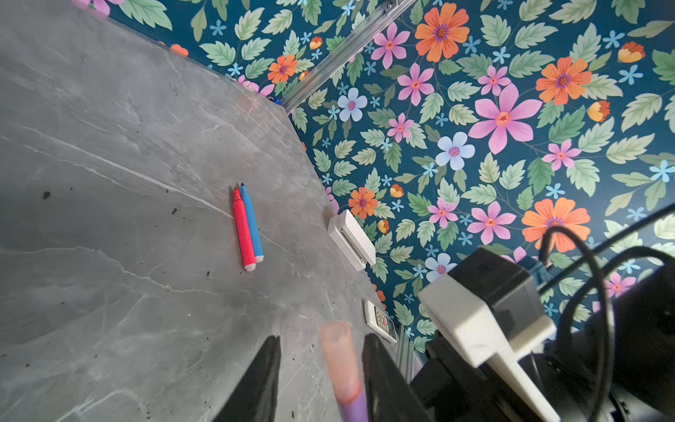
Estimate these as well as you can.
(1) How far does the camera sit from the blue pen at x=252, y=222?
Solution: Approximately 0.345 metres.
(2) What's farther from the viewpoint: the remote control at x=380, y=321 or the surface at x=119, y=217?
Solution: The remote control at x=380, y=321.
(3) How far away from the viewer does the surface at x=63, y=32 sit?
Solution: Approximately 0.257 metres.
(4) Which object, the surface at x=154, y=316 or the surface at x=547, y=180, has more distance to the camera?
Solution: The surface at x=547, y=180.
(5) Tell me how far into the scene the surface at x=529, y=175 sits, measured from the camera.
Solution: Approximately 0.550 metres.
